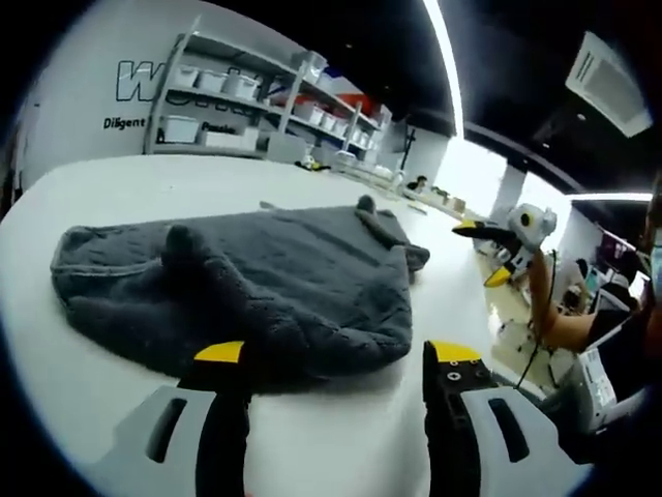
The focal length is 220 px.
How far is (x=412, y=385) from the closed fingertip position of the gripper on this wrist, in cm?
8.3

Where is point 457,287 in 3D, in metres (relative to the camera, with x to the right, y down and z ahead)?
(0.214, 0.069, 0.339)

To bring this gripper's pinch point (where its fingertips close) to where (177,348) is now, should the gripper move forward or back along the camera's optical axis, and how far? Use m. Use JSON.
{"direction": "back", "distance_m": 0.031}

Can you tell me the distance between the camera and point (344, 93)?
3.775 m

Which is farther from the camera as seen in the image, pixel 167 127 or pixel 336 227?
pixel 167 127

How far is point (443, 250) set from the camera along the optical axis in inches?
21.43

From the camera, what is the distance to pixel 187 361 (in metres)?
0.092

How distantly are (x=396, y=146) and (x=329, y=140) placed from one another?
7.230ft

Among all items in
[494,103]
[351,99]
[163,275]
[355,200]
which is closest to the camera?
[163,275]

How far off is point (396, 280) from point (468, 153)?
6217 mm

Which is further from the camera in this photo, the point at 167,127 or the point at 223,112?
the point at 223,112

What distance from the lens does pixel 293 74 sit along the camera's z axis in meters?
2.013

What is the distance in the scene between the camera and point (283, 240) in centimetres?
28.0

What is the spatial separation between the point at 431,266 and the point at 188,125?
7.890 feet

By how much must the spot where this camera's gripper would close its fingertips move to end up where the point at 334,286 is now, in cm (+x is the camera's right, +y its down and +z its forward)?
(0.1, -1.1, 9.7)

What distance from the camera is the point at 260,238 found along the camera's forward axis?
264 millimetres

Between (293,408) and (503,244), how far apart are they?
0.409 metres

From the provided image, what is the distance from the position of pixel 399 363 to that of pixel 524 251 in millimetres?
314

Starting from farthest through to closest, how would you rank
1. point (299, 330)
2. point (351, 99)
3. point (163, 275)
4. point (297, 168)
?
point (351, 99)
point (297, 168)
point (163, 275)
point (299, 330)

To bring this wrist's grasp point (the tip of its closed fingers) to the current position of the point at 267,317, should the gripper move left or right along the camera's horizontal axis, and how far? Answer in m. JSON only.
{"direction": "left", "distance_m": 0.035}

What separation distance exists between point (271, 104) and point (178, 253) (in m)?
3.332

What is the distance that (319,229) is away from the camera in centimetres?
34.3

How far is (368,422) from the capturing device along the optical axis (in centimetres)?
10.2

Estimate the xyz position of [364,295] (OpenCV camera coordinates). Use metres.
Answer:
(0.026, 0.043, 0.192)

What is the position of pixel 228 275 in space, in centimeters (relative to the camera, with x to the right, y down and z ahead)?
(-6.4, 1.7, 11.9)

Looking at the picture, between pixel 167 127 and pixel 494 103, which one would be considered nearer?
pixel 167 127

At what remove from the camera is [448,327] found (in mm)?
221
